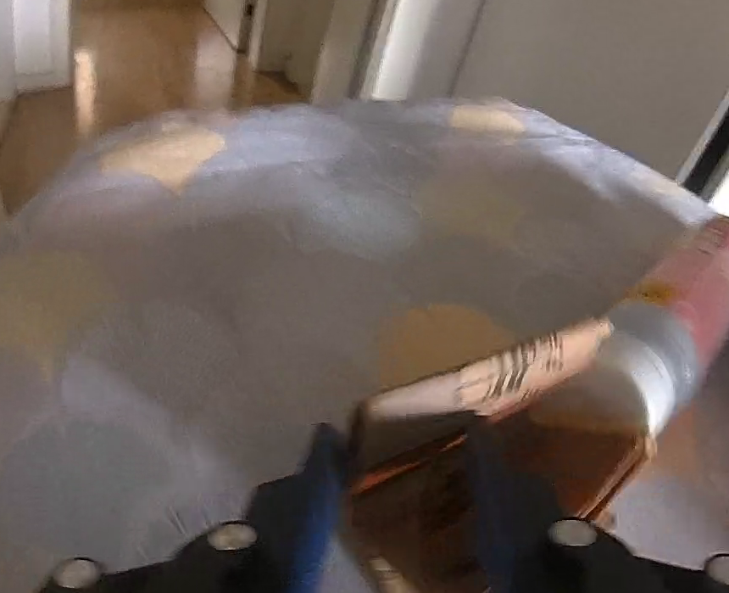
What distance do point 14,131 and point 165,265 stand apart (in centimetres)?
188.4

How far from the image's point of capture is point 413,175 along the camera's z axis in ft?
0.828

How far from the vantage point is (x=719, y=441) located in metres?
0.185

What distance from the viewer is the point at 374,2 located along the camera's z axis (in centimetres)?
88.8

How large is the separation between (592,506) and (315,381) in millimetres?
92

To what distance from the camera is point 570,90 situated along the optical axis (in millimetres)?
764

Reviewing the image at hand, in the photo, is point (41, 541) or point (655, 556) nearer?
point (41, 541)

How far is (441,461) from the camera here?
0.125 metres

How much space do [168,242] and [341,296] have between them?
2.71 inches

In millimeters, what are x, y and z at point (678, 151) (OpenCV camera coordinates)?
(424, -202, 599)

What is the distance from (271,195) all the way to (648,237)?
8.70 inches

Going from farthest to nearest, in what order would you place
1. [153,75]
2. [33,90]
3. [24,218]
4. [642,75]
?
[153,75]
[33,90]
[642,75]
[24,218]

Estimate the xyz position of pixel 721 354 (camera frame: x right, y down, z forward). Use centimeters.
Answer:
(18.8, 3.0, 22.7)

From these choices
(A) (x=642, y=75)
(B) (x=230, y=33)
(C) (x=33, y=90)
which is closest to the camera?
(A) (x=642, y=75)

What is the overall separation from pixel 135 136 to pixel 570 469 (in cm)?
22.6

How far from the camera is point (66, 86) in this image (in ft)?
5.777

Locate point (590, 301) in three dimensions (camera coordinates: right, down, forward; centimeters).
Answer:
(10.4, 0.2, 22.6)

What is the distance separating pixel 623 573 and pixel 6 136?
6.669 feet

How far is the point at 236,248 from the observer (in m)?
0.193

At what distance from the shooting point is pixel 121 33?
2210 millimetres

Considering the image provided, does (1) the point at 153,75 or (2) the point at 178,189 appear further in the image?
(1) the point at 153,75

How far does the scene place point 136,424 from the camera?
0.458 feet

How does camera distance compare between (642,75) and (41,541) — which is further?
(642,75)
